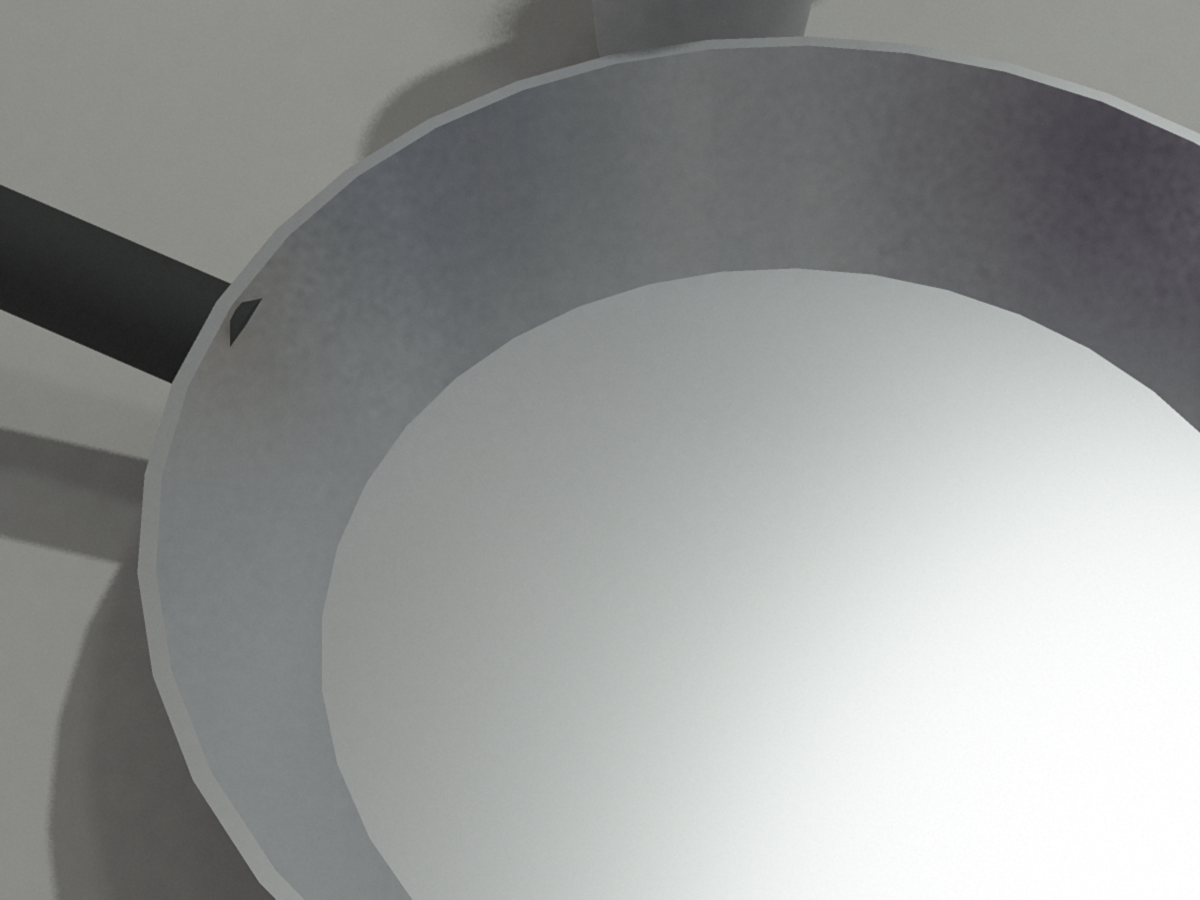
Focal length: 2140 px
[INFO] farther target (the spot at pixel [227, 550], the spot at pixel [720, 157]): The spot at pixel [720, 157]
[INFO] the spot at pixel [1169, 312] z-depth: 43.2 cm
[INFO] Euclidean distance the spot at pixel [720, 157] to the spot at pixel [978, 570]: 10.5 cm
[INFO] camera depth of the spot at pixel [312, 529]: 40.2 cm
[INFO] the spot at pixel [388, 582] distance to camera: 40.2 cm
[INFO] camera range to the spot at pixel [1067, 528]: 41.4 cm
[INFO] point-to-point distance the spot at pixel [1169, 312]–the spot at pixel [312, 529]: 17.7 cm
